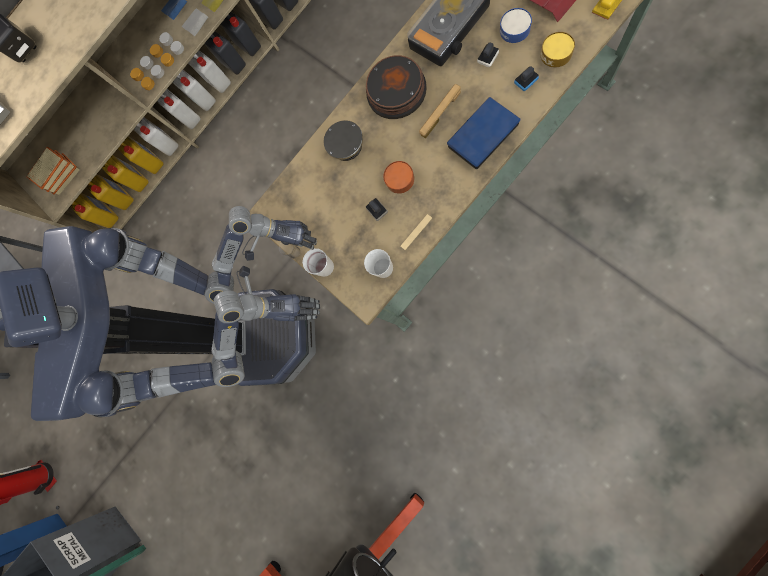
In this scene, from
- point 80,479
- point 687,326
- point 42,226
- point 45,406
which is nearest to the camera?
point 45,406

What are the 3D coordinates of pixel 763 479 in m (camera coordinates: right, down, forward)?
(1.688, 0.852, 1.907)

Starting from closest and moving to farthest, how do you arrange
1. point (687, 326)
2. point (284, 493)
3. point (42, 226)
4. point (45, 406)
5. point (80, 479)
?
point (45, 406)
point (687, 326)
point (284, 493)
point (80, 479)
point (42, 226)

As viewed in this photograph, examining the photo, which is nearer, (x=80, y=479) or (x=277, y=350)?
(x=277, y=350)

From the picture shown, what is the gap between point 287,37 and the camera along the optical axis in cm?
278.9

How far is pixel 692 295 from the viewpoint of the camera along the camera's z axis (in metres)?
2.08

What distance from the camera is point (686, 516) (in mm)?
1944

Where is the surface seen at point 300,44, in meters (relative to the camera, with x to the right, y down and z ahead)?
(-0.538, -1.568, 2.760)

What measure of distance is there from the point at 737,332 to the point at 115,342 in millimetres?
2628

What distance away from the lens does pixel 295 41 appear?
2.77m

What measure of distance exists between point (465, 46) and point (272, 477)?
7.488 ft

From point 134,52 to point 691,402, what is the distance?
344.5 centimetres

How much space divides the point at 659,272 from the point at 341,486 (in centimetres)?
195.8

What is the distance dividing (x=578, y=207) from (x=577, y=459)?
126.7 cm

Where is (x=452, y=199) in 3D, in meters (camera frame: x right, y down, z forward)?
(0.243, -0.313, 1.518)

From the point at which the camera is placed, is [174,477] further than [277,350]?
Yes

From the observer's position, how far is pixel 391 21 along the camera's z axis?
8.691ft

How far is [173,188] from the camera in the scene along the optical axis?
2.79 m

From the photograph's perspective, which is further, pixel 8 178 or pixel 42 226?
pixel 42 226

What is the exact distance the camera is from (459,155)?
1518 millimetres

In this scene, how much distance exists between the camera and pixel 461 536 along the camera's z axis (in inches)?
83.55

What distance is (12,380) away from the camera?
2816mm

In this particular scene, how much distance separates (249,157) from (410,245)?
1.66 meters
